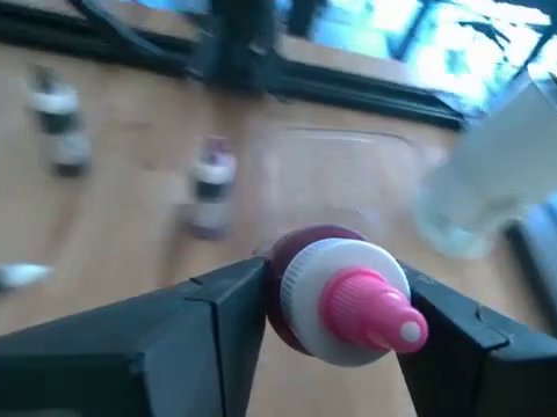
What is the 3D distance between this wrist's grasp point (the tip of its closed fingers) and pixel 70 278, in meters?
0.29

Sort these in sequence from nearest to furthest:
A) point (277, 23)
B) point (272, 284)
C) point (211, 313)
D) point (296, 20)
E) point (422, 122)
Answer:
point (211, 313), point (272, 284), point (277, 23), point (422, 122), point (296, 20)

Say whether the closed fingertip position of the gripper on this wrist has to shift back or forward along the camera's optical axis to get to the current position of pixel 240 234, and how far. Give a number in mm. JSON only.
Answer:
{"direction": "forward", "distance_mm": 282}

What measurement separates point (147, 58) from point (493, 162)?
0.44m

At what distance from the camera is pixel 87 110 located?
451 mm

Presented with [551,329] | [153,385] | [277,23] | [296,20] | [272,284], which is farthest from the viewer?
[296,20]

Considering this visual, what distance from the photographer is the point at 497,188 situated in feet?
1.15

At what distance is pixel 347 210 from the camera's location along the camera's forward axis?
1.452ft

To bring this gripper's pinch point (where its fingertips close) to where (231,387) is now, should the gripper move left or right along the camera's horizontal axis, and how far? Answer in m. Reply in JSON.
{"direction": "left", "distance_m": 0.024}

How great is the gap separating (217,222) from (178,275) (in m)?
0.06

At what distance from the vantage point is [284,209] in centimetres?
42.4

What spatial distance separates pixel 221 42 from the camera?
0.49 meters

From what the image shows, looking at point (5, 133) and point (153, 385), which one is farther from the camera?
point (5, 133)

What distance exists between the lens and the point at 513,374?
1.99 inches

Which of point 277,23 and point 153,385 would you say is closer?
point 153,385

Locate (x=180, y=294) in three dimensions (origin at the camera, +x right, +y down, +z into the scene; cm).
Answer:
(-1.8, 1.6, 7.1)

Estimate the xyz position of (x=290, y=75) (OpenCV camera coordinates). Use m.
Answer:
(0.019, -0.201, 0.568)

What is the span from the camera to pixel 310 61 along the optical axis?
0.60 meters

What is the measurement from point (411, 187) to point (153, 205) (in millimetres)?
320

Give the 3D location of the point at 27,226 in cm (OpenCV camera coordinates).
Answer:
(-22.8, 1.6, 34.9)

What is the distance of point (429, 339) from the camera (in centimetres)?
7.4

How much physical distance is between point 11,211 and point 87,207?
0.209 feet

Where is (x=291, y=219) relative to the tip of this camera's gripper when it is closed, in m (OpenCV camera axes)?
(0.000, -0.007, 0.308)

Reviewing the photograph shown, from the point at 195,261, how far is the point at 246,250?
0.05 metres

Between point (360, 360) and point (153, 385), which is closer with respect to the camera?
point (153, 385)

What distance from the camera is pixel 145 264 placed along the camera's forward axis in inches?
13.73
